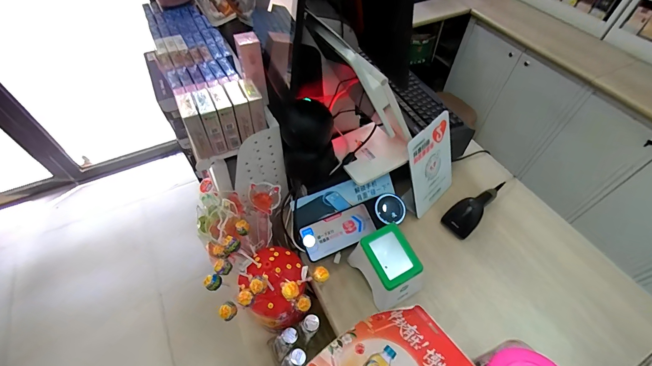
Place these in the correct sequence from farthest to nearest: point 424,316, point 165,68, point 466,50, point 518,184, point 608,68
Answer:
point 466,50
point 608,68
point 518,184
point 165,68
point 424,316

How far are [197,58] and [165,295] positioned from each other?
1365 mm

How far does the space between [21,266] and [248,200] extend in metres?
1.717

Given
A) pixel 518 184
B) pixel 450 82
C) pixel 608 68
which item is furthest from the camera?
pixel 450 82

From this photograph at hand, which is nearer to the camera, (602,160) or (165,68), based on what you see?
(165,68)

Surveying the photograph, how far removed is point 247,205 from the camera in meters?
0.659

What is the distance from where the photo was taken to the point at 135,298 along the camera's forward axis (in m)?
1.533

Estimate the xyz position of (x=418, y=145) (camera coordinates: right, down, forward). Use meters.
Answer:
(0.190, -0.076, 0.625)

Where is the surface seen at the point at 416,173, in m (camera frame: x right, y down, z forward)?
(0.192, -0.021, 0.647)

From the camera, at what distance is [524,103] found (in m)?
1.386

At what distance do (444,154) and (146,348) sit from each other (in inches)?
70.80

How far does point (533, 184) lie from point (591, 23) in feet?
2.282

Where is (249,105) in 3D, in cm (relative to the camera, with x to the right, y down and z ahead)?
(-12.2, -12.4, 48.6)

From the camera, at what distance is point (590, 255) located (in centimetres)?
65.6

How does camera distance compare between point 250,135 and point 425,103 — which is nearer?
point 250,135

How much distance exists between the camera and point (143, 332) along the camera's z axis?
1.600 metres

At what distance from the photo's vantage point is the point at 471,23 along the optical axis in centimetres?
148.3

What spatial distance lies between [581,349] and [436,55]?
1589 mm

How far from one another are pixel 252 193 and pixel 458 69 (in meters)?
1.469

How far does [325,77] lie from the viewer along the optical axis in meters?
0.566

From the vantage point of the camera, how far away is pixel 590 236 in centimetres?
127.9

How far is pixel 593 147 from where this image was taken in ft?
3.982

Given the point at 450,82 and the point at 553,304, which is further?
the point at 450,82
